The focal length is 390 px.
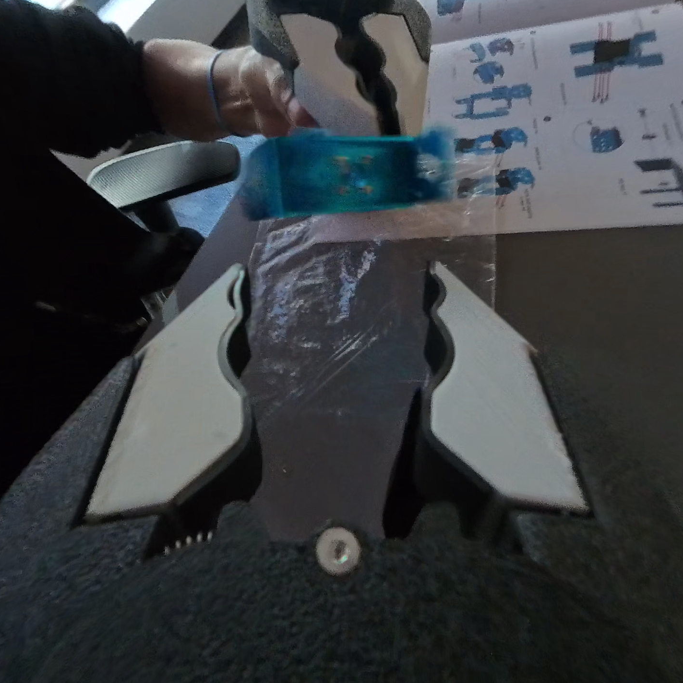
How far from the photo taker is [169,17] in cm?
139.6

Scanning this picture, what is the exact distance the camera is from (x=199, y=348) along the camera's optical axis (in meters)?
0.093

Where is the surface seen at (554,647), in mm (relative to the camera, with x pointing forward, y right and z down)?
(47, 24, 33)

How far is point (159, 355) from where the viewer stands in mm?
91

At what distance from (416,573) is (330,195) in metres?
0.114

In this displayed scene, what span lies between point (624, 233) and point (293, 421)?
240mm

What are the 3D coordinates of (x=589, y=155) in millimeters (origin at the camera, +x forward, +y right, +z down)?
(261, 175, -135)

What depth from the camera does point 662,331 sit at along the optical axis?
21.6cm

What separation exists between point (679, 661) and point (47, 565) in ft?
0.265

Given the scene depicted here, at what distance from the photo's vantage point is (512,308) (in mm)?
238

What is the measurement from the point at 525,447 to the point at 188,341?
0.251 ft

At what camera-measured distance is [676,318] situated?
216mm

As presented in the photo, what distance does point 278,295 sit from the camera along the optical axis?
277mm

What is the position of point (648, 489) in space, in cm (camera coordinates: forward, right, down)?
(6.6, 5.0, 2.3)

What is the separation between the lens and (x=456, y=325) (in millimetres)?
100

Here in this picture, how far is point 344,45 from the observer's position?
19.3cm

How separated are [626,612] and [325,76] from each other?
0.184 metres

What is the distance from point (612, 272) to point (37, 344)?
43.6 centimetres
